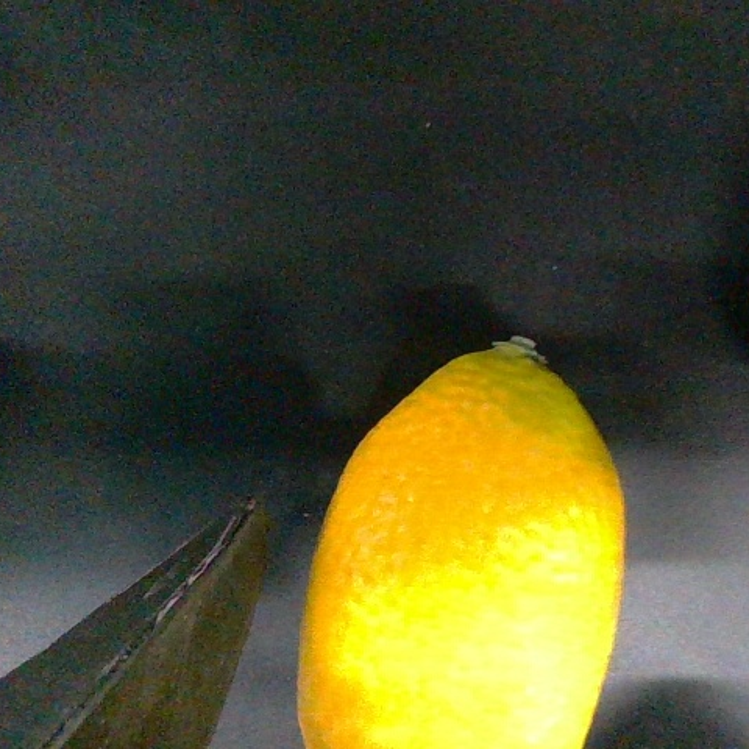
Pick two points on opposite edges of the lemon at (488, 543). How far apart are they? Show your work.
Physical span: about 4.4 cm
Endpoints: (319, 543), (623, 543)
Span in the image = 623 - 319 = 304 px
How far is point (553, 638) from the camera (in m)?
0.082
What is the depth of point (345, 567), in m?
0.086
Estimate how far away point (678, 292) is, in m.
0.130
